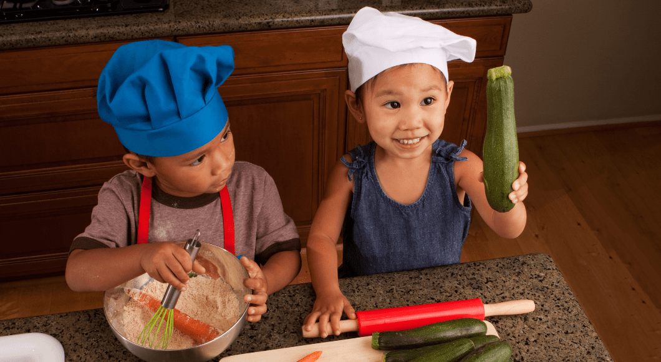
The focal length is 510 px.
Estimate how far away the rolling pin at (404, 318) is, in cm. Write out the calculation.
Endpoints: (302, 333), (533, 300)
Real span ~ 37.0 cm
Span in the image = sqrt((533 - 302)**2 + (333 - 300)**2) = 233 px
Depth = focal length * real span / span in the image = 510 * 37.0 / 233 = 81.0 cm
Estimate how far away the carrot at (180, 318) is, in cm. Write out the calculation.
Endpoints: (124, 289), (216, 337)
Real span ~ 16.7 cm
Span in the image = sqrt((216 - 124)**2 + (337 - 289)**2) = 104 px
Depth = focal length * real span / span in the image = 510 * 16.7 / 104 = 81.9 cm
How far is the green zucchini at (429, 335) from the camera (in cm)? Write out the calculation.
Endpoints: (371, 343), (486, 325)
Real span ~ 17.4 cm
Span in the image = sqrt((486 - 371)**2 + (343 - 325)**2) = 116 px
Depth = focal length * real span / span in the image = 510 * 17.4 / 116 = 76.5 cm
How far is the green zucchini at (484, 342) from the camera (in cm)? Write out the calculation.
Endpoints: (473, 349), (499, 338)
Real span ~ 4.1 cm
Span in the image = sqrt((499 - 473)**2 + (349 - 338)**2) = 28 px
Depth = focal length * real span / span in the image = 510 * 4.1 / 28 = 74.7 cm
